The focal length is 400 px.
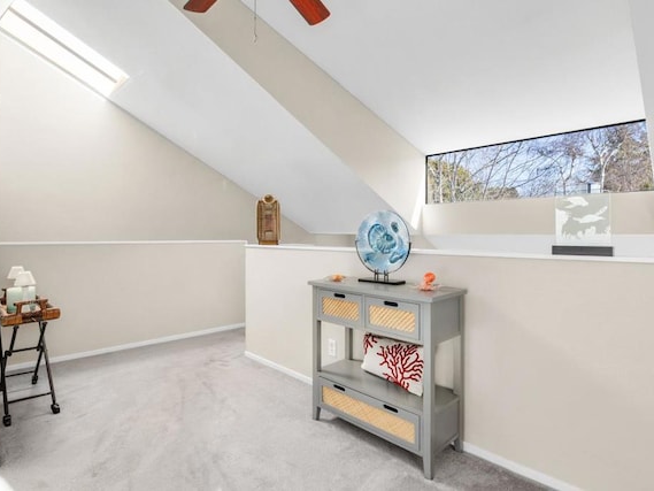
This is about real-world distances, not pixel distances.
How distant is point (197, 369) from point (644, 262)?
3.18m

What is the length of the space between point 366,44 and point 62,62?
3.48 meters

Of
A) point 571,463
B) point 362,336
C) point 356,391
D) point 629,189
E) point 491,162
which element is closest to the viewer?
point 571,463

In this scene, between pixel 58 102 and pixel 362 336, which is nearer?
pixel 362 336

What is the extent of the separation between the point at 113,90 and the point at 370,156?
3023mm

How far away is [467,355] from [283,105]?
2576 mm

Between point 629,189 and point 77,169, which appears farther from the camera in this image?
point 77,169

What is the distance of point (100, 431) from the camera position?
2.39m

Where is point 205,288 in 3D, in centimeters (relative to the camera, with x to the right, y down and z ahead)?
(-140, 49, 466)

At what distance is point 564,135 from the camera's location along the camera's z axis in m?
3.89

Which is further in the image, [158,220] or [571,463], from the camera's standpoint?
[158,220]

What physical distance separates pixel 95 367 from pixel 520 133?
4.56 m

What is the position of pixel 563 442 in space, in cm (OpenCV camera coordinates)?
(105, 87, 178)

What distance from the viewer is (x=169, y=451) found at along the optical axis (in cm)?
218

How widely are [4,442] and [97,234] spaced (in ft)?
9.72

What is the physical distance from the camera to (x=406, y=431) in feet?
6.60

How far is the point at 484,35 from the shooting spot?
285 centimetres

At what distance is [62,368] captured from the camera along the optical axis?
3.53 meters

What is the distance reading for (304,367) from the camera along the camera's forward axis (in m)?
3.14

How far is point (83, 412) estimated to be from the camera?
2.67 meters

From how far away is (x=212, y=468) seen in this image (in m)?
2.02

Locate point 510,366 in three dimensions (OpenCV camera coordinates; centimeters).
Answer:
(89, 58, 193)

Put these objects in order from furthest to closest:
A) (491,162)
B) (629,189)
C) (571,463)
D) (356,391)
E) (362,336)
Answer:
(491,162) > (629,189) > (362,336) > (356,391) > (571,463)
